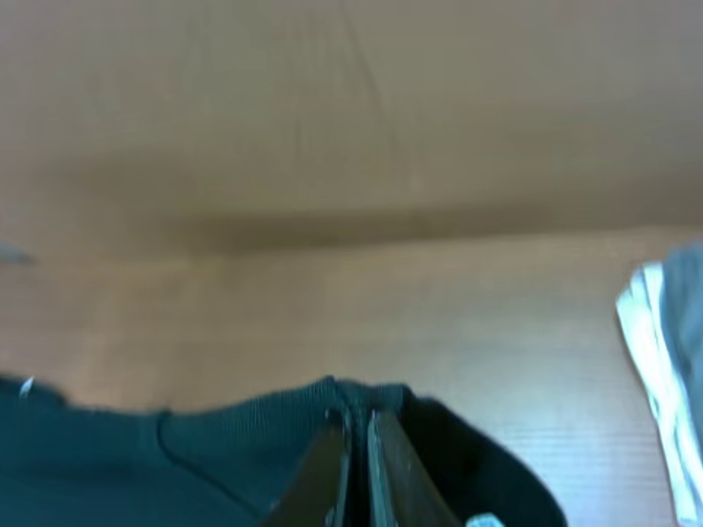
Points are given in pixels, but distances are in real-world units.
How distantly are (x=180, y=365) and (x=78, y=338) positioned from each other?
24.4 centimetres

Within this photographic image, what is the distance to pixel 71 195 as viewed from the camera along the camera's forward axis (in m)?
0.719

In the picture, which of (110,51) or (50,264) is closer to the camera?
(110,51)

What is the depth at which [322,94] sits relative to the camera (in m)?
0.481

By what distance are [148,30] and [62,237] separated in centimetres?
56.2

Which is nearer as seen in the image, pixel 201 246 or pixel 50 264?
pixel 201 246

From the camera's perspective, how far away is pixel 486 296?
2.031ft

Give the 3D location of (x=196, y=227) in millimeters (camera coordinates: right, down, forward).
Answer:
(-244, -57, 756)

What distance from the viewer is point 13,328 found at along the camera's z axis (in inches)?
35.89

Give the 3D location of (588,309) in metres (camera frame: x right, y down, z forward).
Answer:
(0.285, 0.055, 0.565)

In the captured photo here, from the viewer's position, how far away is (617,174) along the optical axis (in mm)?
522

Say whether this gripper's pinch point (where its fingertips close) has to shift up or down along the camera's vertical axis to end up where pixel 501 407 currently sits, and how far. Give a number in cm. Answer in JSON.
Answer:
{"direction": "down", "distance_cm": 13.0}

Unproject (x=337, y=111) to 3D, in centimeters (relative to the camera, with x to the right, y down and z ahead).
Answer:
(-1.4, -16.0, 50.0)

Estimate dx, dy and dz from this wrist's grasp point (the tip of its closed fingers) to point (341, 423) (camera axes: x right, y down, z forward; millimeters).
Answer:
(-3, -6, -11)

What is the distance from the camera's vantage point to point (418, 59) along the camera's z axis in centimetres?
43.0

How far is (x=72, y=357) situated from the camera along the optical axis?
81.5 centimetres

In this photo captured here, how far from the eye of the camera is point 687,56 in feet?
1.282

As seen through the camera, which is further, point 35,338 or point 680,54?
point 35,338

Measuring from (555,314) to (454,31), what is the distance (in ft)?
1.154

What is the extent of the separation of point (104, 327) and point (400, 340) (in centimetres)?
53.3

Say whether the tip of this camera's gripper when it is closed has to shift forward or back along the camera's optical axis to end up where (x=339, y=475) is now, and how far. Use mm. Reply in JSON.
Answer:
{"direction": "back", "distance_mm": 29}

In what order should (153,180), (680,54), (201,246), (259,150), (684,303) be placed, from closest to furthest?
(680,54) → (684,303) → (259,150) → (153,180) → (201,246)

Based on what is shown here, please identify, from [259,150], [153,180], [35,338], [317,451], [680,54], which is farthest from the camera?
[35,338]

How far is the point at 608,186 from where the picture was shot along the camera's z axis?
0.540m

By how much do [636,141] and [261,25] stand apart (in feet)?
1.266

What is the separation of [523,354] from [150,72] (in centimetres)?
51.7

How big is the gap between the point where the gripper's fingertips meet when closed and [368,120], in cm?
45.1
